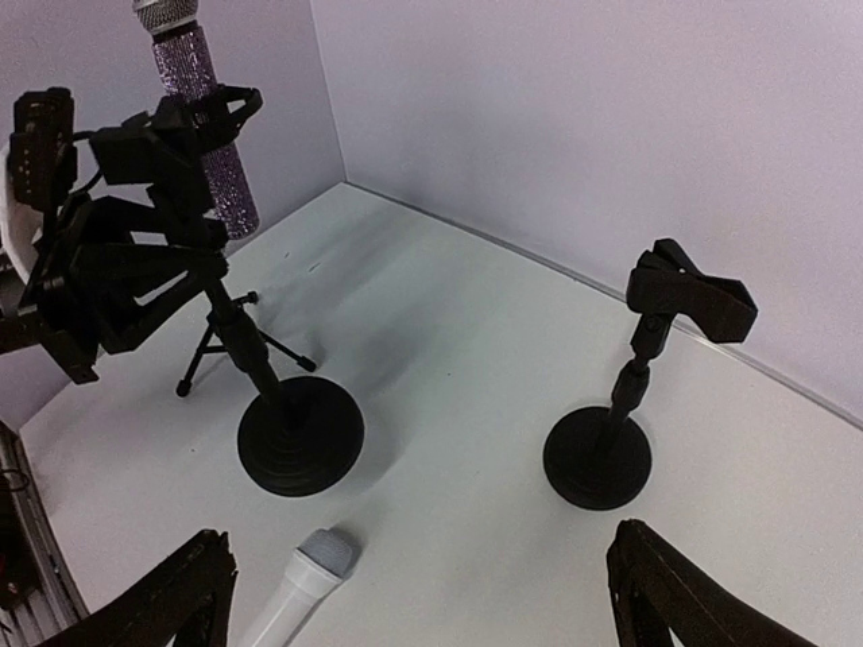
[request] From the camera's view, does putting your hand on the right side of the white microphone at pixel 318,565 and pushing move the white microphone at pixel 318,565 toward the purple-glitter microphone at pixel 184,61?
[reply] Yes
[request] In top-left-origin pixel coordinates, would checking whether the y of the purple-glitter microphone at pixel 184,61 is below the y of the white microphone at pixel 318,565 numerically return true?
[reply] Yes
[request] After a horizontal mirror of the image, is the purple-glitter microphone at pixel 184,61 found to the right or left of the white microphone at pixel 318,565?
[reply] Right
